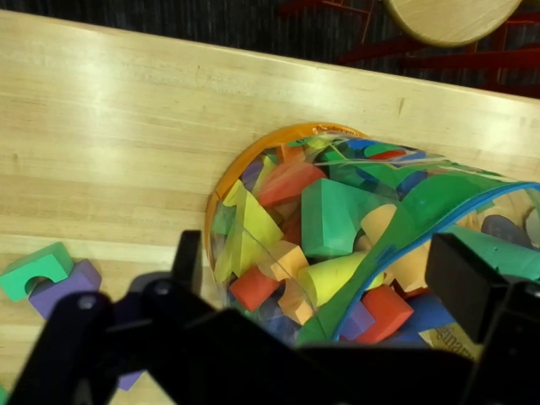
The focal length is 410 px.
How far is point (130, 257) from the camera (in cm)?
55.8
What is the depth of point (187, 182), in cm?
54.0
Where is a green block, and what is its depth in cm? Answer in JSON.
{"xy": [49, 263], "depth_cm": 50.3}
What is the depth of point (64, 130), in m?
0.50
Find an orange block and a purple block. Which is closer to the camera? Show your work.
Orange block: pixel (253, 287), depth ~ 44.2 cm
Purple block: pixel (84, 279), depth ~ 51.4 cm
Comparison: 44.2 < 51.4
Closer: orange block
